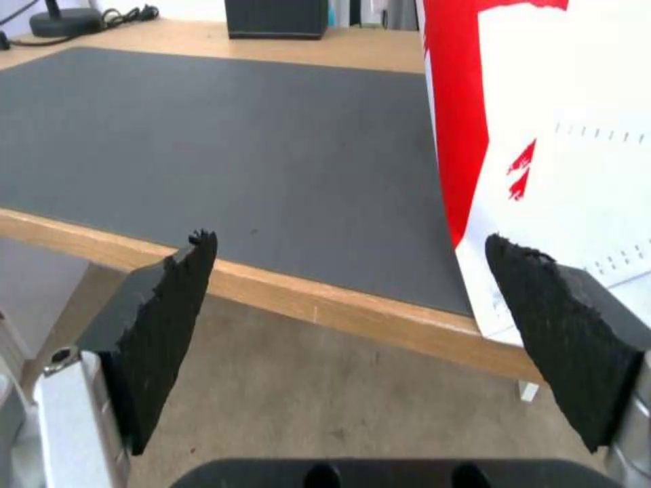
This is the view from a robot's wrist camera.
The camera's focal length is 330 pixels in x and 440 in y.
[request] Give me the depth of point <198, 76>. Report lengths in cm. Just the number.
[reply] 56
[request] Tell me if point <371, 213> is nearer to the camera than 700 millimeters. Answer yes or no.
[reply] yes
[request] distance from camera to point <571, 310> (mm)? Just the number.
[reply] 90
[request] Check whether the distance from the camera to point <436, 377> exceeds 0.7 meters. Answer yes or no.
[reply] yes
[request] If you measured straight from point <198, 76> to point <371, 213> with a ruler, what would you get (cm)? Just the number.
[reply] 41
